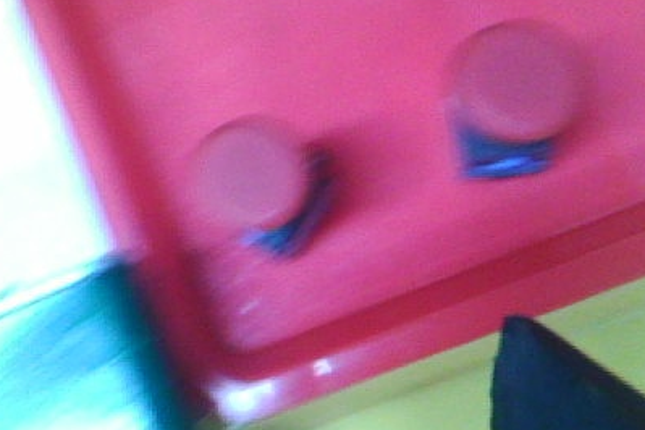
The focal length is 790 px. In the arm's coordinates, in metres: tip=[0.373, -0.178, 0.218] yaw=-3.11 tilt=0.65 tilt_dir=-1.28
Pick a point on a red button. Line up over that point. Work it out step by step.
Red button: pixel (518, 80)
Spot straight below the gripper: (345, 384)
Offset right in the picture ≈ 0.060 m
Offset up in the picture ≈ 0.085 m
Picture right, in the arm's axes = (cos(yaw), sin(yaw)) = (cos(-3.11), sin(-3.11)) = (-1.000, -0.032)
Picture up, in the arm's axes = (-sin(yaw), cos(yaw)) = (0.032, -1.000)
Move = offset right × picture right + offset up × picture up = 0.060 × (-1.000, -0.032) + 0.085 × (0.032, -1.000) = (-0.057, -0.087) m
New position = tip + move = (0.373, -0.178) + (-0.057, -0.087) = (0.316, -0.265) m
Length of the move = √((-0.057)² + (-0.087)²) = 0.104 m
Lined up before the move (within 0.02 m)? 0.104 ≥ 0.02, so no
